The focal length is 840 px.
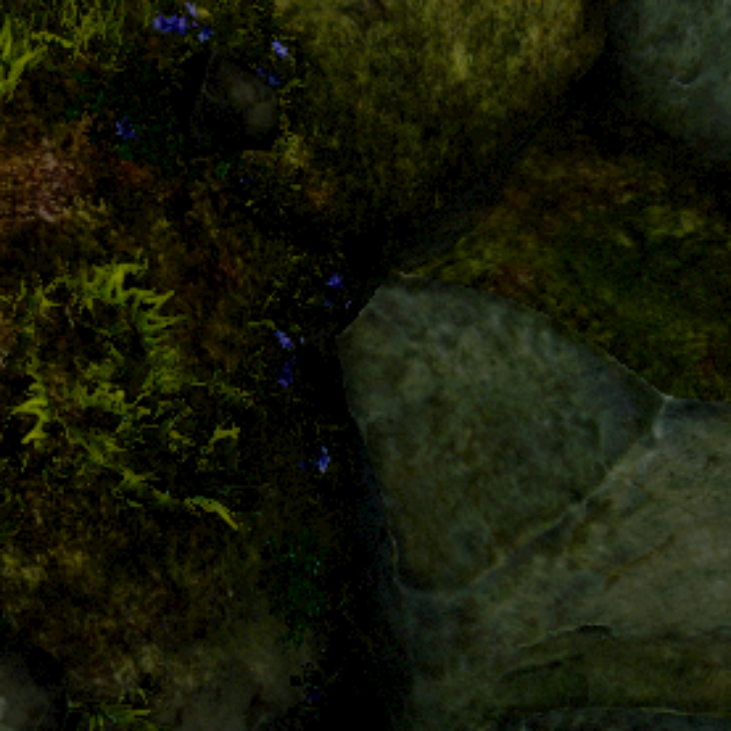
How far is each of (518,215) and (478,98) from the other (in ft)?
4.38

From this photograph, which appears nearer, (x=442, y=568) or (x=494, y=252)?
(x=494, y=252)

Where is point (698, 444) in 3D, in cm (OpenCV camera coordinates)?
(173, 44, 448)

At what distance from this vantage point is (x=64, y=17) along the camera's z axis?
4.63 m

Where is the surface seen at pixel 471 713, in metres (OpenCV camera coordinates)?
(0.73, 2.46, 5.72)

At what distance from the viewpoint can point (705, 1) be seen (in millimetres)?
5695

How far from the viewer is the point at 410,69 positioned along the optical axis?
6.00 metres

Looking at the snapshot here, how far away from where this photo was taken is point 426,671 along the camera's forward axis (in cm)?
576

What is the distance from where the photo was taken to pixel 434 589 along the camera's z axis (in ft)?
18.1

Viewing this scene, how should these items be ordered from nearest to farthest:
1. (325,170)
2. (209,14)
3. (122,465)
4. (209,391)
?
(122,465), (209,391), (209,14), (325,170)

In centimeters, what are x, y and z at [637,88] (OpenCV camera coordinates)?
(184, -185, 613)

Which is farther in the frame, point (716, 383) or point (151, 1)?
point (151, 1)

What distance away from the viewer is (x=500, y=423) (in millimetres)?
5018

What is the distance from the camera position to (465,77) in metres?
6.18

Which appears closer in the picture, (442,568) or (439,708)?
(442,568)

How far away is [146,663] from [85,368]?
1.69 meters

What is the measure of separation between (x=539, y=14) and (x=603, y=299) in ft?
8.36

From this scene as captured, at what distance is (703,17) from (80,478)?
4741 mm

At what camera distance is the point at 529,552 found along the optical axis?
5081mm

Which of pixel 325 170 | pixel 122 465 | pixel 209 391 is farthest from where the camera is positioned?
pixel 325 170

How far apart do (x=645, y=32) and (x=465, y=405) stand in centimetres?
295

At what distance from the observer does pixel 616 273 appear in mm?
4999

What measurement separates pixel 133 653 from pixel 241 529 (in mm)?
987
